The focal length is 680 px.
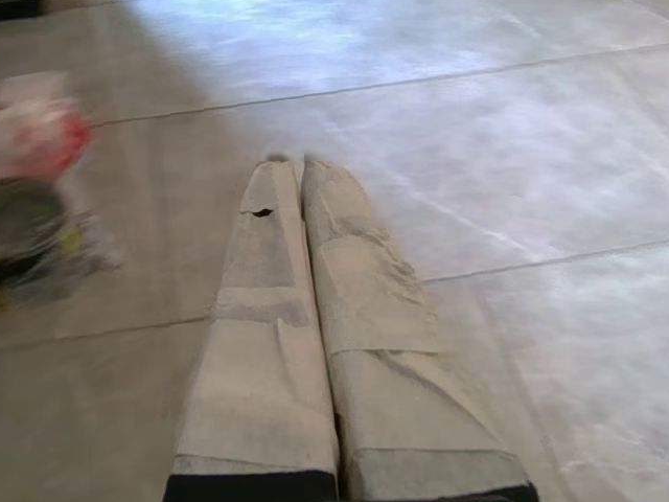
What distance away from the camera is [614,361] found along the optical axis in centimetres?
90.6

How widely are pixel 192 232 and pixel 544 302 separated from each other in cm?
48.8

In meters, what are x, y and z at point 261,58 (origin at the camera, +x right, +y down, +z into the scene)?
(-0.137, -0.355, 1.244)

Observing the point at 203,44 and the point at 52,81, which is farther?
the point at 203,44

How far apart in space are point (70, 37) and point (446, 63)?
0.716 m

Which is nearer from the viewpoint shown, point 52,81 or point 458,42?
point 52,81

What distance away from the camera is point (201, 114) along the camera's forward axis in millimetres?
1142

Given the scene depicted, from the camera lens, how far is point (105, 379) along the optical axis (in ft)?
2.742

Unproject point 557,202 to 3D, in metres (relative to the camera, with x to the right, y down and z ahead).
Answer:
(0.322, -0.073, 1.063)

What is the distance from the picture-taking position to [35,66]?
120.2 cm

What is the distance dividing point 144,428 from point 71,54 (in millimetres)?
768

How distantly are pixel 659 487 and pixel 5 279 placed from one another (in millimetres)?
818

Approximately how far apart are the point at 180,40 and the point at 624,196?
808mm

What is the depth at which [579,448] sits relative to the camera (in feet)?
2.733

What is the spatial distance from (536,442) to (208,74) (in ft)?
2.610

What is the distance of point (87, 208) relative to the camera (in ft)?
3.249

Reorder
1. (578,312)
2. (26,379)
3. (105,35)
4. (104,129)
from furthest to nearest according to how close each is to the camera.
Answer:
(105,35), (104,129), (578,312), (26,379)

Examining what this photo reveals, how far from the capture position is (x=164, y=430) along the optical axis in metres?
0.804

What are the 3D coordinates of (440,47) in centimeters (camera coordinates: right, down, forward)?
(19.1, -37.6, 128.8)

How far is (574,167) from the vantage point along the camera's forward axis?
1.109 m

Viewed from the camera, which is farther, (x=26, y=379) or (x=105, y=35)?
(x=105, y=35)

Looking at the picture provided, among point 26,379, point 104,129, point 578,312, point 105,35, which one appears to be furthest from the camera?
point 105,35

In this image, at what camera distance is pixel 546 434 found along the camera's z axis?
838mm
